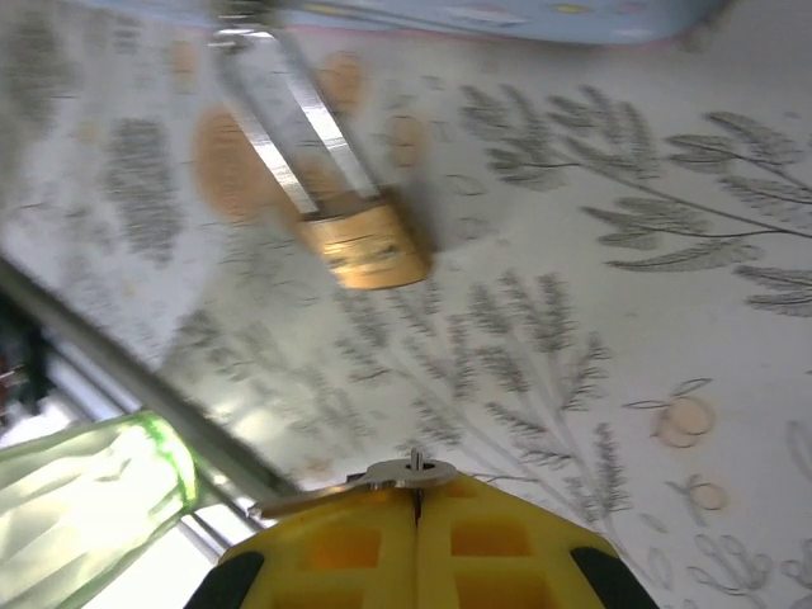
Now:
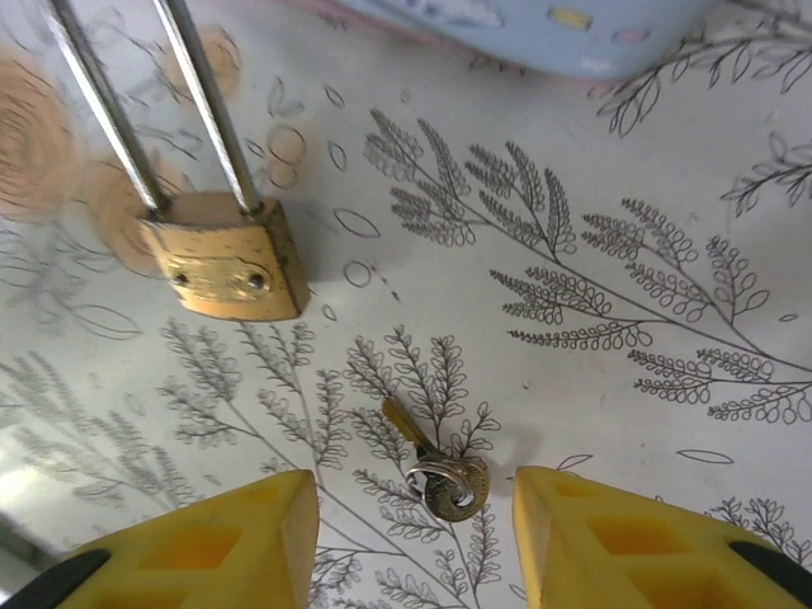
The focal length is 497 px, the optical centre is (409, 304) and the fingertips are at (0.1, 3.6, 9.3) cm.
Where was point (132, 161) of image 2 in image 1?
[294, 176]
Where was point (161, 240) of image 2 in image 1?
[316, 235]
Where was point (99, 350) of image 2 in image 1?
[294, 315]
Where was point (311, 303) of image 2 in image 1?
[436, 259]
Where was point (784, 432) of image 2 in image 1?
out of view
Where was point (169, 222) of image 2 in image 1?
[321, 218]
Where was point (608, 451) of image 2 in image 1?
[727, 374]
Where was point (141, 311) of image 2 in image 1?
[318, 281]
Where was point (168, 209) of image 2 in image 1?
[321, 207]
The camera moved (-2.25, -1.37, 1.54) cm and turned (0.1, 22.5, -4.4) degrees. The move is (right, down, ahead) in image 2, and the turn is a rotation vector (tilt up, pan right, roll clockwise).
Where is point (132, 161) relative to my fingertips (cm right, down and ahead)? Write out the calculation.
In image 1: (294, 176)
Lens distortion: small
Without the rotation = (294, 176) rotated by (-0.1, -22.5, 4.4) degrees = (68, 134)
Parallax in x = 68 - 132 = -64 px
Pixels from centre = 68 - 409 = -341 px
Depth = (focal length * move right - pixels from centre * move ahead) / parallax = (497 * (-2.25) - (-341) * 1.54) / (-64) = (-1118.25 - (-525.14)) / (-64) = -593.11 / (-64) = 9.3 cm
Right of the camera = (x - centre x) * depth / focal length = (132 - 409) * 9.3 / 497 = -5.2 cm
Down from the camera = (y - centre y) * depth / focal length = (161 - 304) * 9.3 / 497 = -2.7 cm
From the fingertips = (right, down, depth) - fingertips = (-5.2, -2.7, 9.3) - (0.1, 3.6, 9.3) = (-5.3, -6.3, 0.0) cm
Between the fingers? no
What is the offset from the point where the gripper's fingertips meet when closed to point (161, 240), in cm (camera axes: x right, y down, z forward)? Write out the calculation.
In image 1: (316, 235)
Lens distortion: small
Without the rotation = (316, 235) rotated by (-0.1, -22.5, 4.4) degrees = (92, 208)
Parallax in x = 92 - 161 = -69 px
Pixels from centre = 92 - 409 = -317 px
Depth = (focal length * move right - pixels from centre * move ahead) / parallax = (497 * (-2.25) - (-317) * 1.54) / (-69) = (-1118.25 - (-488.18)) / (-69) = -630.07 / (-69) = 9.1 cm
Right of the camera = (x - centre x) * depth / focal length = (161 - 409) * 9.1 / 497 = -4.5 cm
Down from the camera = (y - centre y) * depth / focal length = (240 - 304) * 9.1 / 497 = -1.2 cm
From the fingertips = (right, down, depth) - fingertips = (-4.5, -1.2, 9.1) - (0.1, 3.6, 9.3) = (-4.6, -4.8, -0.2) cm
Between the fingers? no
